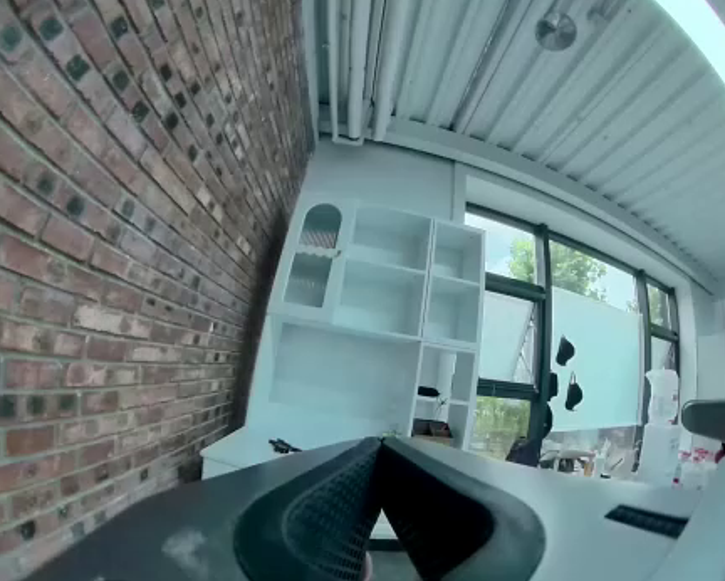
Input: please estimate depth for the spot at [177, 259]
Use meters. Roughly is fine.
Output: 0.61 meters
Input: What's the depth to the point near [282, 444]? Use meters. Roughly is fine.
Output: 0.78 meters
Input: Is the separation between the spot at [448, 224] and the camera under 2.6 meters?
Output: yes
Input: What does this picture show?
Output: It shows a gripper's-eye view of a bright room with a brick wall, a mostly empty pale shelving unit and big windows under a corrugated ceiling.
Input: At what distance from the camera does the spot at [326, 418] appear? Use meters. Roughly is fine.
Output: 1.16 meters
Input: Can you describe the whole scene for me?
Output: A wide, distorted view shows a room with a brick wall on the left, a pale shelving unit in the middle and large dark-framed windows on the right. A corrugated ceiling with pipes runs overhead, and greenery is visible outside. Dark gripper fingers fill the bottom of the view, with a cluttered surface off to the right.
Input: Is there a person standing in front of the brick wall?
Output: No, nobody is standing in front of the brick wall.
